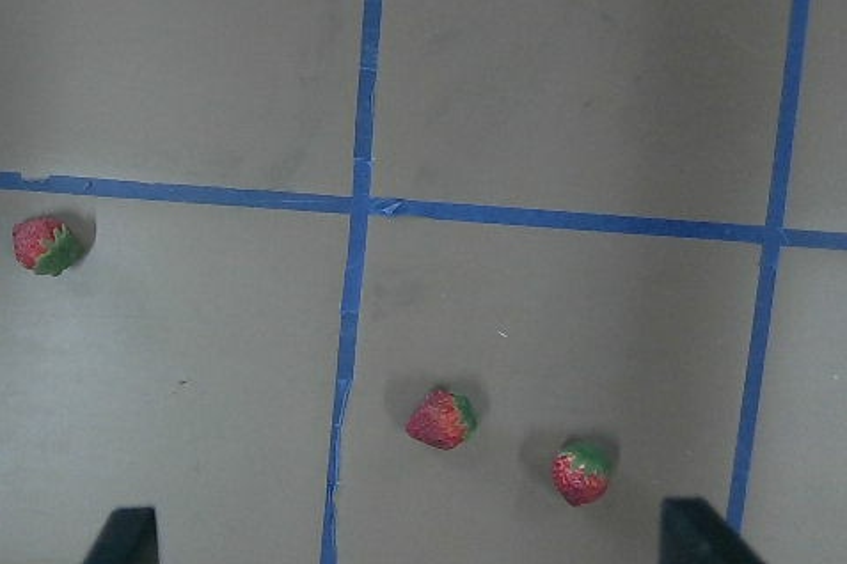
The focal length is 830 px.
Operator: What's the along-axis gap between the gripper tips and the strawberry @ (443, 423)?
[a] 37.7 inches [b] 16.7 inches [c] 11.1 inches [d] 25.1 inches
Robot: c
Operator: Which side would I find the strawberry @ (443, 423) on relative to my fingers, left or right?
[a] left [b] right
Robot: b
